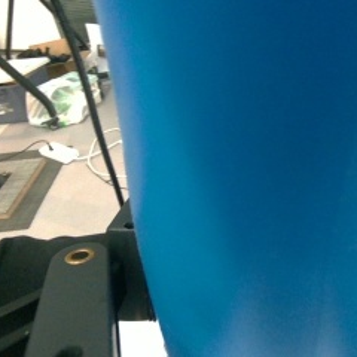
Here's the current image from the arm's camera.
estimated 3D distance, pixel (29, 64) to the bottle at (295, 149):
2.936 m
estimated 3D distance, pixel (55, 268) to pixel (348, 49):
0.070 m
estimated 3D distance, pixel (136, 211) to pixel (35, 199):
1.621 m
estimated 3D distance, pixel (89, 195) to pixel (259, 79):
1.526 m
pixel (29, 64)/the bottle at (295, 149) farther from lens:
pixel (29, 64)
